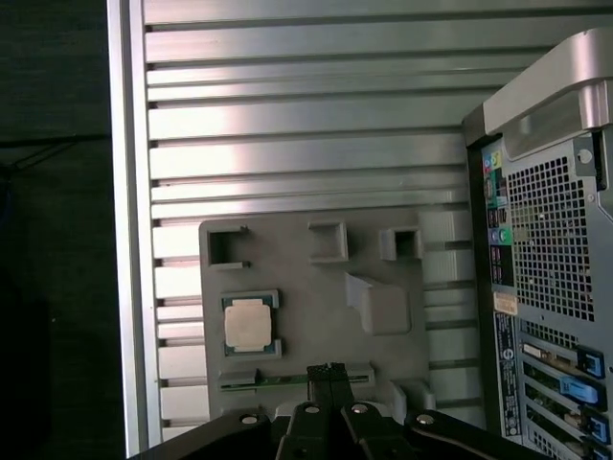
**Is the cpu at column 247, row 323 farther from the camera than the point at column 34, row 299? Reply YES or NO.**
NO

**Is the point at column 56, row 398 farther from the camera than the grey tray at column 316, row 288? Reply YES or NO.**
YES

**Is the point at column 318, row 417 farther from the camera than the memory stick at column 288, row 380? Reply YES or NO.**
NO

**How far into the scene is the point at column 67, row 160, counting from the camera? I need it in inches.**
48.2 inches

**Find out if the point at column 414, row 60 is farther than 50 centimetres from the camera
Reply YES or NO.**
NO

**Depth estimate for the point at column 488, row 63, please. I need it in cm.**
39.1 centimetres

